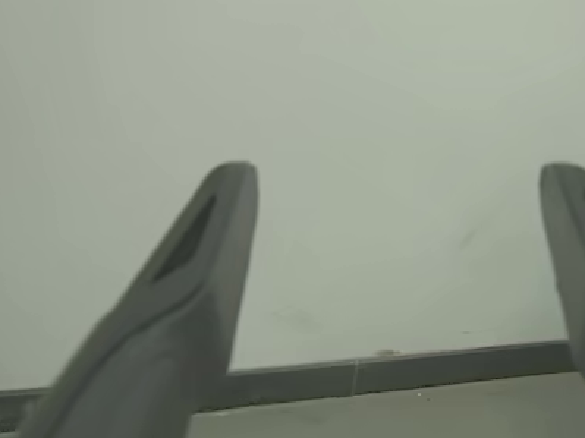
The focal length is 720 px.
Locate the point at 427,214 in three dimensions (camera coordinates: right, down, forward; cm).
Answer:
(13.3, -0.3, 69.7)

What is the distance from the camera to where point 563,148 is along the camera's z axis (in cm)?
66.8

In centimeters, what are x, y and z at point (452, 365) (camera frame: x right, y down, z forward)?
(17.9, 16.4, 79.8)

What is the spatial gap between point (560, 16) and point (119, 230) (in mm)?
443

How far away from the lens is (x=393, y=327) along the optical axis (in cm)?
76.7

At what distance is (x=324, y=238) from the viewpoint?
2.297 feet

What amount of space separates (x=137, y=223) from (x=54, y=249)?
7.5 centimetres

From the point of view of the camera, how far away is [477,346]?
796 millimetres

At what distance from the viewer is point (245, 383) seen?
30.43 inches

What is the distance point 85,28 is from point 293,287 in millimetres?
311

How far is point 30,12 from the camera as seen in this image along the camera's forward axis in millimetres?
569

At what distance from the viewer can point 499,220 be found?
71.0cm

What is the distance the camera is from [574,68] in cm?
62.7

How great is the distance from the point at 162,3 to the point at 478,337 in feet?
1.596

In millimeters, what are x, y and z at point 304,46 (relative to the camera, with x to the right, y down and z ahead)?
(10, -146, 598)

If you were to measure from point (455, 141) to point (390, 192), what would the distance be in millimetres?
79

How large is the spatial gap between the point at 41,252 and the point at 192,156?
0.161 metres

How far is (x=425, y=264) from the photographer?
2.396ft
